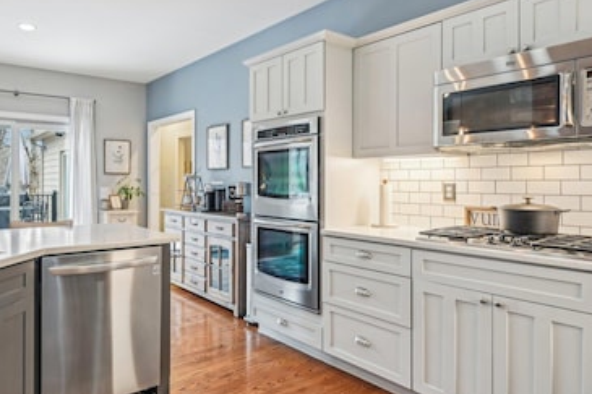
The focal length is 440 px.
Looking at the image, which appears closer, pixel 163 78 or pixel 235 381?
pixel 235 381

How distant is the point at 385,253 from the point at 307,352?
1.08 metres

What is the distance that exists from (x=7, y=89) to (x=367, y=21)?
14.2 feet

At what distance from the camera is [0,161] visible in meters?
4.98

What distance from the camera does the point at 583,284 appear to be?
2.00 meters

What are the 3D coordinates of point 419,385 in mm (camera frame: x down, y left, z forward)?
(1005, -632, 2557)

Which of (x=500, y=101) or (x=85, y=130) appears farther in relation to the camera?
(x=85, y=130)

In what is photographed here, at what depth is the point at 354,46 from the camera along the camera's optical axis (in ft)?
10.5

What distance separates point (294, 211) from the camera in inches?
126

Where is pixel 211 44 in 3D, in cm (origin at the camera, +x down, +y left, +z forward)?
(-167, 94, 465)

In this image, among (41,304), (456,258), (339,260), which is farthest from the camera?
(339,260)

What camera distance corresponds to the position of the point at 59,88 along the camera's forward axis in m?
5.29

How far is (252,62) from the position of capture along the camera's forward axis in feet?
11.7

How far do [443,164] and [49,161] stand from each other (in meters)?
4.90

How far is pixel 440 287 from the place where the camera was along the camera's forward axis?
2446 millimetres

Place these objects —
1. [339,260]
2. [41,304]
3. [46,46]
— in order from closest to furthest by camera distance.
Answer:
[41,304]
[339,260]
[46,46]

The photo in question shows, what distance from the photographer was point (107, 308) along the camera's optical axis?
86.4 inches

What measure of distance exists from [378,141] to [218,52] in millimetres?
2618

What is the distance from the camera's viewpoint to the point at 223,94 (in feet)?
15.8

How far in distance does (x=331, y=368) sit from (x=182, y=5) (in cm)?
306

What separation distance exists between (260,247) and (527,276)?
1.91m

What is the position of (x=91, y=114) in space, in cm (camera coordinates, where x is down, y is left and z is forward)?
(-112, 276, 550)

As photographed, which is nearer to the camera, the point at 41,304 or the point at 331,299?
the point at 41,304
